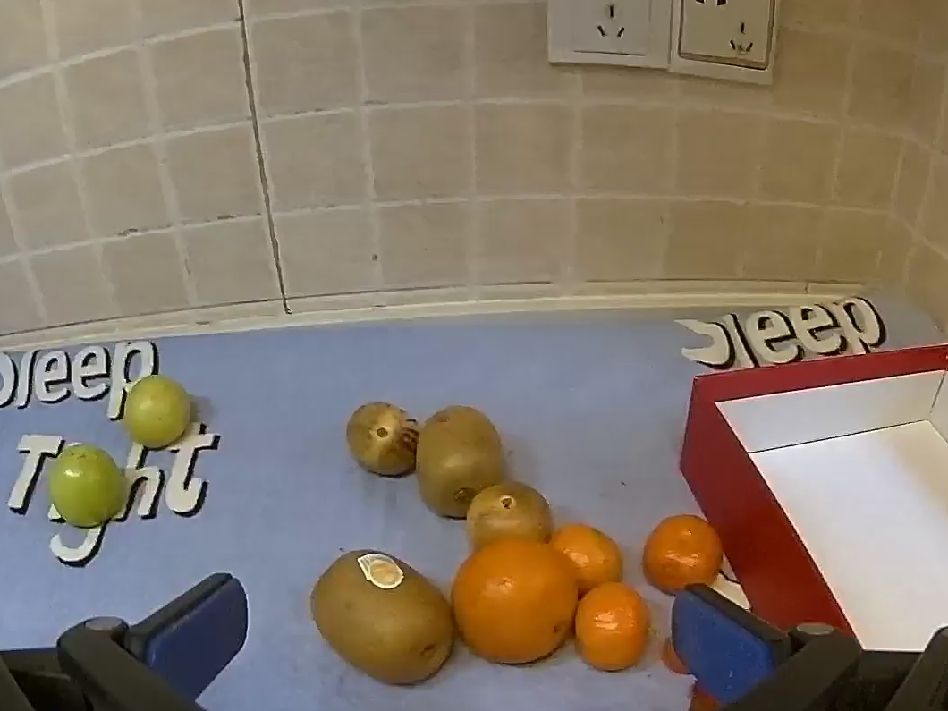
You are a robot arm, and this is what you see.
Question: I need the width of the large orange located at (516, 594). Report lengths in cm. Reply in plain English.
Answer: The real-world width of the large orange located at (516, 594) is close to 5.4 centimeters.

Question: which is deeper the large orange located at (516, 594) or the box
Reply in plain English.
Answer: Of the pair the large orange located at (516, 594) and the box, the one farther out is the box.

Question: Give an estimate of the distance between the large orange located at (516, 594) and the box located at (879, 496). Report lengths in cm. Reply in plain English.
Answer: A string stretched from the large orange located at (516, 594) to the box located at (879, 496) would measure 25.3 centimeters.

